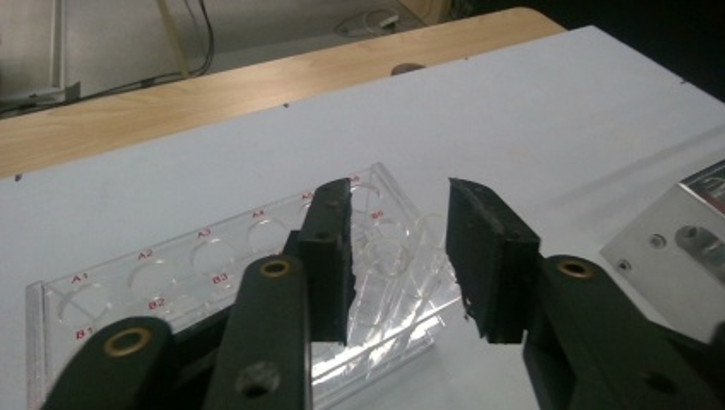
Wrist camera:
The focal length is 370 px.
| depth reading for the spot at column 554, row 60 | 40.1cm |
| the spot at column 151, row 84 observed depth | 143.7cm |
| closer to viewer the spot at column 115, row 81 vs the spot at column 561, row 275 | The spot at column 561, row 275 |
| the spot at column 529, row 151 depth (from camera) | 30.9cm |
